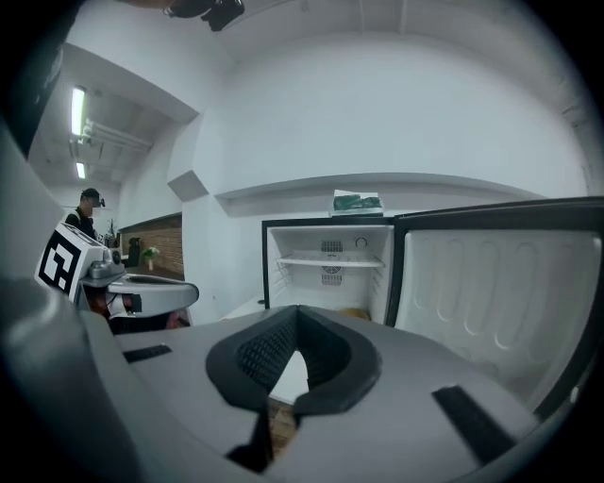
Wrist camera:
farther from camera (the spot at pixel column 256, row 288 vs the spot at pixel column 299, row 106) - The spot at pixel column 256, row 288.
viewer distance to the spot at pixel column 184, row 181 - 81.2 centimeters.
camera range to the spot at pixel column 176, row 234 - 135.6 centimeters.
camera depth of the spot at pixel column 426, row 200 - 62.7 centimeters.
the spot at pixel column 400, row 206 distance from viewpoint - 67.6 centimeters.
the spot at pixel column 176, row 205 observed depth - 116.3 centimeters.
